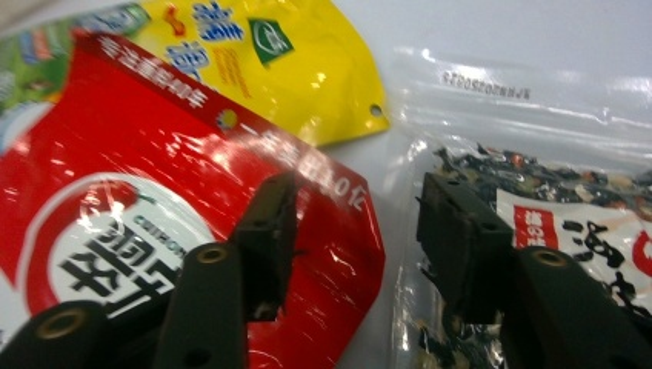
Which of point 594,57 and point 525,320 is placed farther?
point 594,57

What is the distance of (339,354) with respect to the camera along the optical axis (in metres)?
0.102

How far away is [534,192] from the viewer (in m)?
0.131

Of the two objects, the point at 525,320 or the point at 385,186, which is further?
the point at 385,186

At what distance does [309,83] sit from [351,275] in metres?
0.100

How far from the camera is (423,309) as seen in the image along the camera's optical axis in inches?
4.26

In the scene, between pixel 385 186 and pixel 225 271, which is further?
pixel 385 186

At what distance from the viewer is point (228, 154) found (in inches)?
4.80

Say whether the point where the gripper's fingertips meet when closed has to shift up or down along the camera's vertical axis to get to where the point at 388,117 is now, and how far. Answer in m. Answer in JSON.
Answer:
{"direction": "up", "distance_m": 0.040}

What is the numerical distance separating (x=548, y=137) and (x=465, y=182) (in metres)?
0.059

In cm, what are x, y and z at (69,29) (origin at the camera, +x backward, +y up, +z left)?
(-17.7, 8.2, 13.6)

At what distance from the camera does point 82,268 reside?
120mm

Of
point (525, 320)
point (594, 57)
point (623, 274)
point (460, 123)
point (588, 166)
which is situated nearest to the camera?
point (525, 320)

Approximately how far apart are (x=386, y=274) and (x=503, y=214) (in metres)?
0.050

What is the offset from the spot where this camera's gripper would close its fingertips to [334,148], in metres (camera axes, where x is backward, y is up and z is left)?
(-0.050, 0.024, 0.004)

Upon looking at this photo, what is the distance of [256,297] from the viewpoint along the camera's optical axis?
0.074 metres

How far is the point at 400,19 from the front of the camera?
0.208m

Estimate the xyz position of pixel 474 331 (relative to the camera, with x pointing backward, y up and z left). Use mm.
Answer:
(-102, -45, -46)

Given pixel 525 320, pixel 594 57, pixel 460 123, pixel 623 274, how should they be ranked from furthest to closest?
1. pixel 594 57
2. pixel 460 123
3. pixel 623 274
4. pixel 525 320

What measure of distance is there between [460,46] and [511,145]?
0.075 meters

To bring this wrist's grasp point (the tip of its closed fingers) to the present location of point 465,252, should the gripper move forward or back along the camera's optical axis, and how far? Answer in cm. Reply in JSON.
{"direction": "back", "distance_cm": 4.0}

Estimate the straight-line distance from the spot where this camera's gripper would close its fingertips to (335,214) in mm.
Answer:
8

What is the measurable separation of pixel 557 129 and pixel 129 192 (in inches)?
7.66

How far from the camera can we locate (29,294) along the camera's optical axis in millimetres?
118

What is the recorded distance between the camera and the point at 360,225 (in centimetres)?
10.5

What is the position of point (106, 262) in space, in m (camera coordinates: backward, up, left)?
(-0.120, -0.028, 0.079)

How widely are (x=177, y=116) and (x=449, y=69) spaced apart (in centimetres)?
14.3
